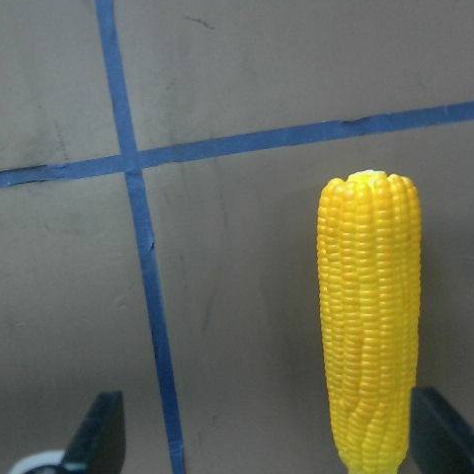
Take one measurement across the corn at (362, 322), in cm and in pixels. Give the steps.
True size ≈ 4.7 cm
Edges: (321, 322), (416, 322)
Size in the image = 416 - 321 = 95 px
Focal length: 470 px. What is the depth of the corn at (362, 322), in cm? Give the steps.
Distance = focal length · true size / size in the image = 470 · 4.7 / 95 = 23.3 cm
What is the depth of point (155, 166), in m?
0.27
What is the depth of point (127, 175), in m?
0.28
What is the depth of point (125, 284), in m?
0.28
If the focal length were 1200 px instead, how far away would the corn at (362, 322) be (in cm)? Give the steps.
Distance = focal length · true size / size in the image = 1200 · 4.7 / 95 = 59.4 cm
